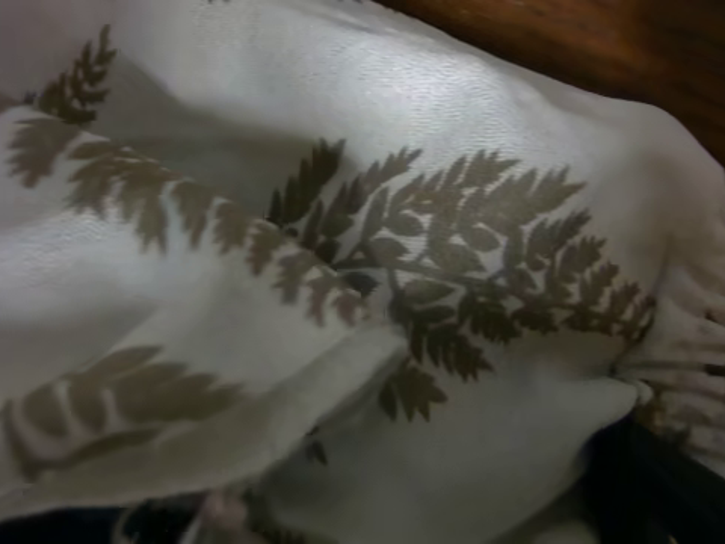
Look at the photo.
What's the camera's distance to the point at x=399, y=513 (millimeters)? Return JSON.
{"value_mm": 93}
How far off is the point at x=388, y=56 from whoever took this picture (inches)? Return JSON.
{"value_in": 3.8}
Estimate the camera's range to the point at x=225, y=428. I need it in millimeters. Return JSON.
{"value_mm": 72}
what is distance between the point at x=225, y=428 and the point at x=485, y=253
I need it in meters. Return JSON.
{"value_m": 0.053}
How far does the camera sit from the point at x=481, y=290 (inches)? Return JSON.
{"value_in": 3.6}
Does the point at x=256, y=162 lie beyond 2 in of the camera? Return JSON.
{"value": true}
